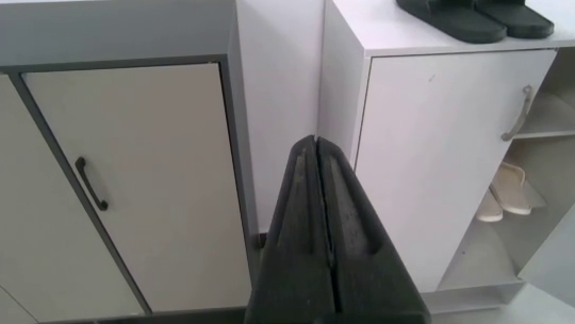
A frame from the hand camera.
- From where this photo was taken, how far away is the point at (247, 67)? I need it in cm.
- Looks like 68.2 cm.
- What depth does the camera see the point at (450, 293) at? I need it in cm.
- Roughly 88.1 cm.
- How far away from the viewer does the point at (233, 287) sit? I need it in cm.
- The depth is 70.8 cm.
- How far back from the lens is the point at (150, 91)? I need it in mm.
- Roughly 413 mm.
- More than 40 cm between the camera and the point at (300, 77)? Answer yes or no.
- Yes
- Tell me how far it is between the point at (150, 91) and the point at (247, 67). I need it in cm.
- Looks like 29.9 cm.
